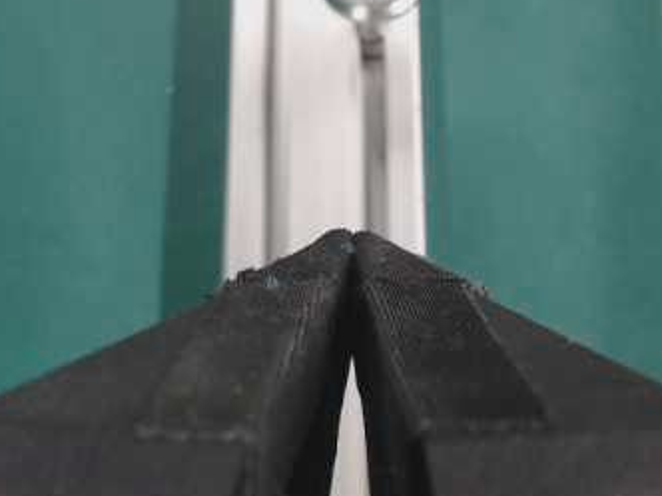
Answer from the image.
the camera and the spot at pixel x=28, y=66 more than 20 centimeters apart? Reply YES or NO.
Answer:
YES
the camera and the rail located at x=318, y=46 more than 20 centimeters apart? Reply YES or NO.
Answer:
YES
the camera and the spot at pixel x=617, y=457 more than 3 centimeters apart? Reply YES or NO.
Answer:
YES
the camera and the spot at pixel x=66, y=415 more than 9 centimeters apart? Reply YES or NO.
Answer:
NO
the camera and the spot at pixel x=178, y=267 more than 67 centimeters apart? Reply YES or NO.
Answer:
NO
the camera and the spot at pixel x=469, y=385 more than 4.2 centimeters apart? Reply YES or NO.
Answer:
YES
